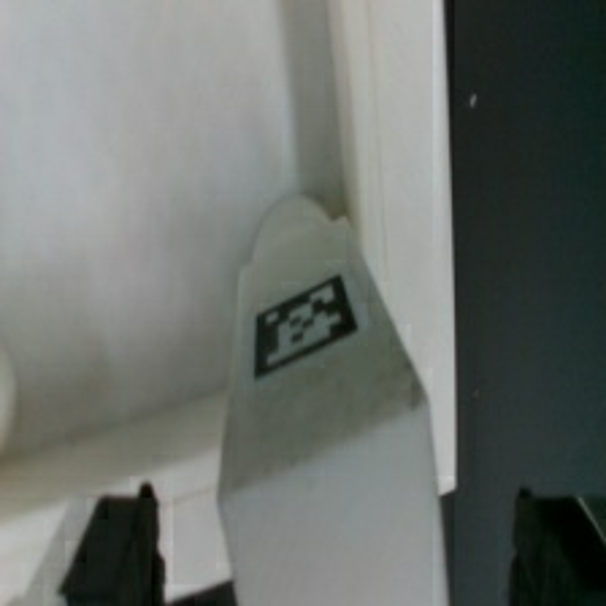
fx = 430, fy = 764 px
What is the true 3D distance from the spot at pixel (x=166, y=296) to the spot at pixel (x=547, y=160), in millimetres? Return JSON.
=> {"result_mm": 141}
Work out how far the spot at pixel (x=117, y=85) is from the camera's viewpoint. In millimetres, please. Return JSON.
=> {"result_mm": 133}
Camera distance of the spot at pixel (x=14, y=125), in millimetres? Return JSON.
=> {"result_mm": 131}
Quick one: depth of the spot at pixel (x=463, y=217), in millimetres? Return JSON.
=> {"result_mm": 159}
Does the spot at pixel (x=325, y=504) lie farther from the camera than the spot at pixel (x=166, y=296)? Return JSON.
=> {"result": false}
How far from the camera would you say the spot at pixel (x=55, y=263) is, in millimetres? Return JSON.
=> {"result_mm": 139}
